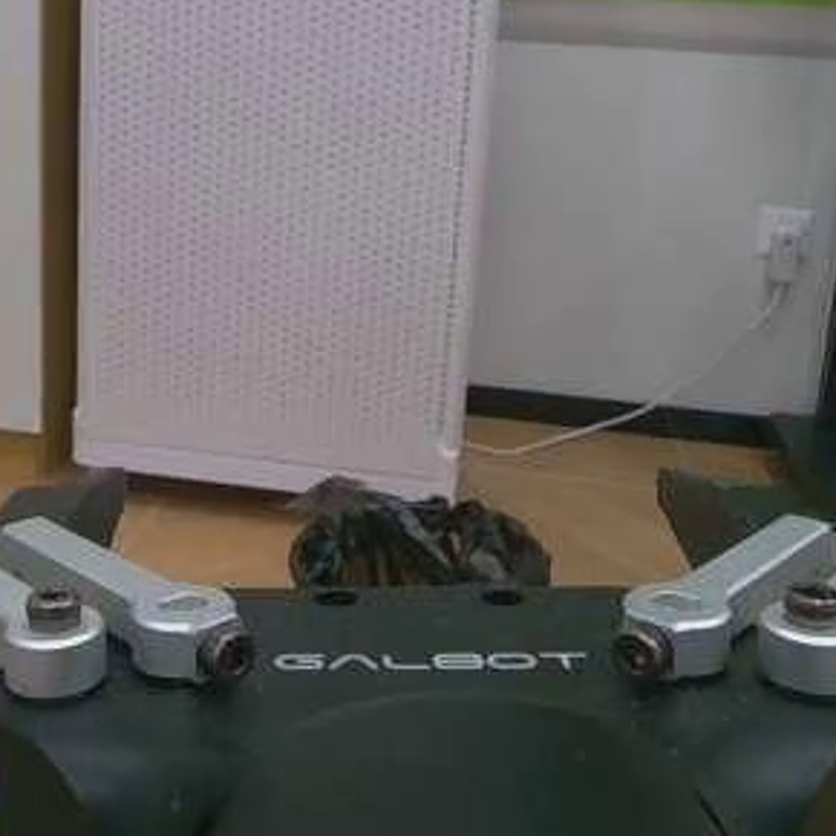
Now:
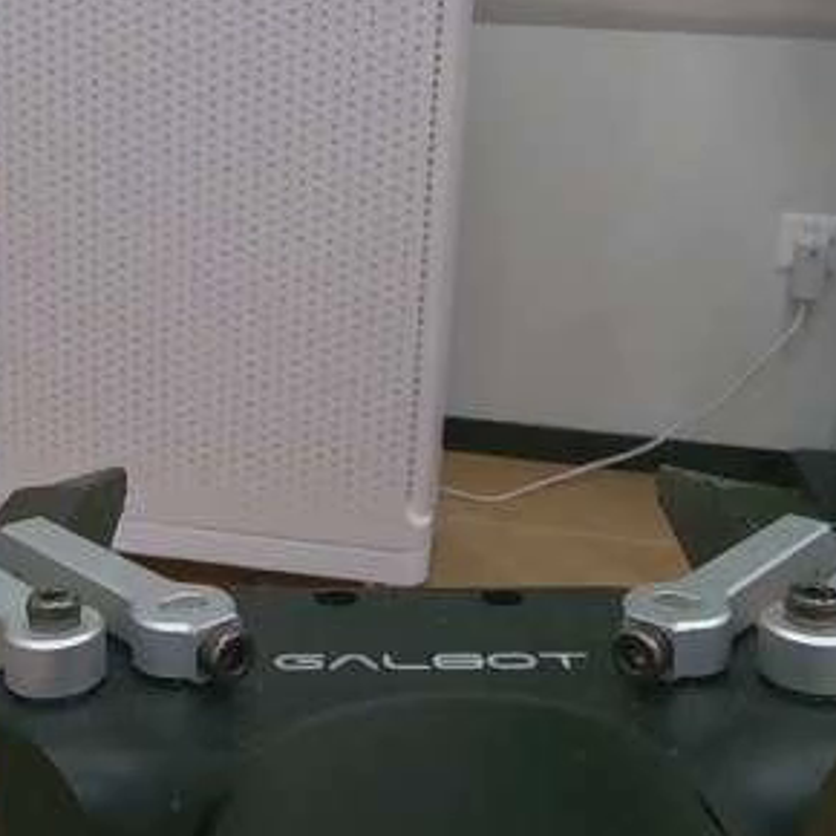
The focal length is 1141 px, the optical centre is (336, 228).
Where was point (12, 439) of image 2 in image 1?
[106, 391]
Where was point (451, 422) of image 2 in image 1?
[473, 388]
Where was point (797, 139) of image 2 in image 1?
[773, 143]
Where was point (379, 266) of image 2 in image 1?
[419, 241]
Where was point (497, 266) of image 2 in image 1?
[513, 252]
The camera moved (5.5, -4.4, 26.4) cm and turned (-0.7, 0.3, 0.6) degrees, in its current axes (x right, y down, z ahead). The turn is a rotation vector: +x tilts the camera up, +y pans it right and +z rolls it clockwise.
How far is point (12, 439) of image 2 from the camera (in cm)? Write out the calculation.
Match in image 1: (106, 391)
Lens distortion: small
With the camera's turn undone = (106, 391) rotated by (0.7, -0.3, -0.6) degrees = (102, 379)
Shift in x = 102 − 12 = 90 px
Pixels from centre = 102 − 336 = -234 px
Depth = (focal length × move right − pixels from centre × move ahead) / shift = (1141 × 5.5 − (-234) × 26.4) / 90 = (6275.5 − (-6177.6)) / 90 = 12453.1 / 90 = 138.4 cm
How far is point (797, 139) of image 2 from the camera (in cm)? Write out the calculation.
Match in image 1: (773, 143)
Lens distortion: small
With the camera's turn undone = (773, 143) rotated by (0.7, -0.3, -0.6) degrees = (766, 125)
Shift in x = 766 − 797 = -31 px
Pixels from centre = 766 − 336 = 430 px
Depth = (focal length × move right − pixels from centre × move ahead) / shift = (1141 × 5.5 − 430 × 26.4) / (-31) = (6275.5 − 11352) / (-31) = -5076.5 / (-31) = 163.8 cm
